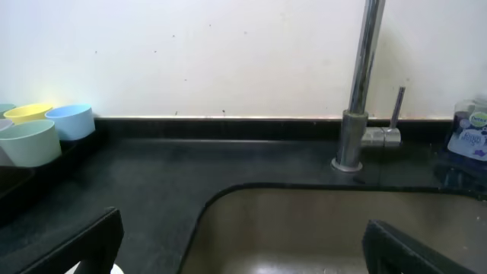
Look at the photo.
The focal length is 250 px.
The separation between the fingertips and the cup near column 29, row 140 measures 410 mm.
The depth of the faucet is 335 mm.
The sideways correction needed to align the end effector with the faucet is 142 mm to the right.
